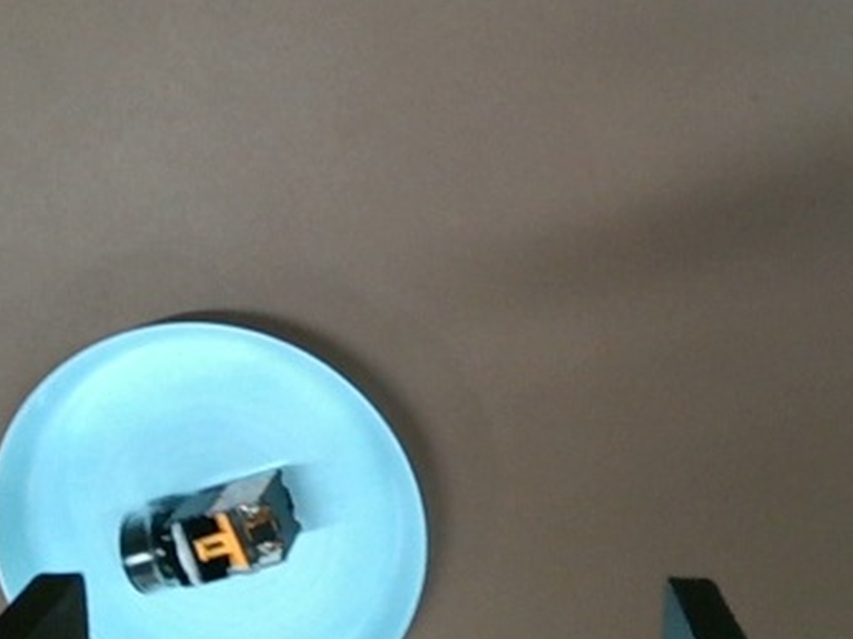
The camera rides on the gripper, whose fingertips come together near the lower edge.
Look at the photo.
The gripper tips — how far from the orange switch? Measure in inches. Return JSON.
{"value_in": 9.4}
What forward distance along the gripper's axis separates the fingertips from the blue plate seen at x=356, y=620? Measure in inches. Return JSON.
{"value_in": 9.7}
Would you say the blue plate is left or right of the gripper? Return JSON.
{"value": "left"}
